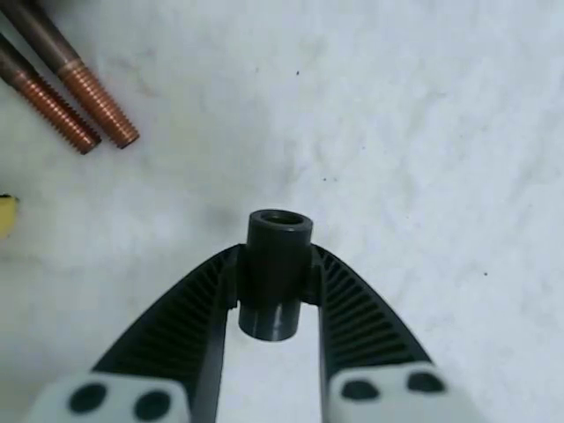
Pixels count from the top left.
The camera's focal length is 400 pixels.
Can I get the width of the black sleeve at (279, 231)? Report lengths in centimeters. 2.1
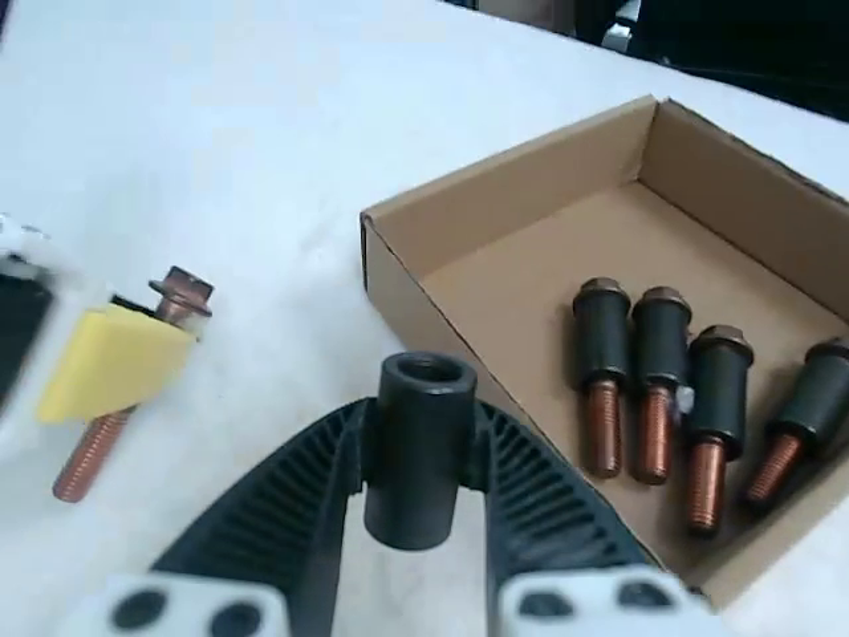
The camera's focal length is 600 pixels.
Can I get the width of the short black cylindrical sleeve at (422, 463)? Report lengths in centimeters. 2.1
